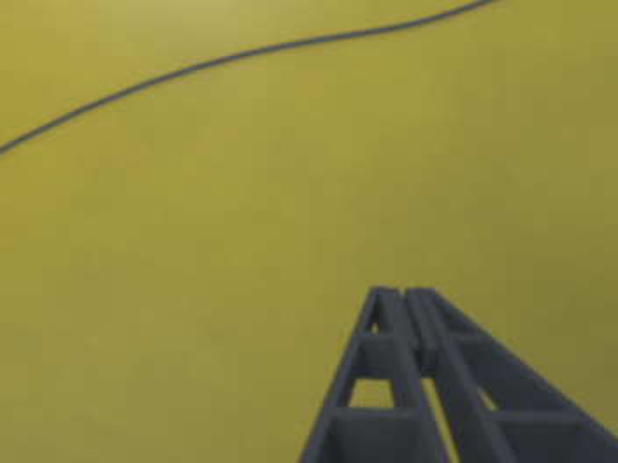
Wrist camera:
Input: closest to cam between the surface at (464, 304) and the surface at (134, 49)?
Output: surface at (134, 49)
Input: The surface at (157, 320) is how far from the camera in cm? Just the number.
Output: 39.3
Input: Measure the straight-line distance from the surface at (157, 320) to the surface at (134, 49). Use cm. Just the number.
Output: 20.6
Input: How far back is the surface at (315, 314) relative to the surface at (197, 102), as seen by the camera in cm? Just the number.
Output: 7.1
Input: Distance of the surface at (13, 374) relative to the surface at (0, 248) in cm? Just the number.
Output: 12.9
Input: If I drew a straight line from the surface at (315, 314) to the surface at (197, 102), how long would it be in cm? Just the number.
Output: 18.5
Input: Is it more than 20 centimetres from the camera to the surface at (0, 248)? (yes/no)
Output: yes
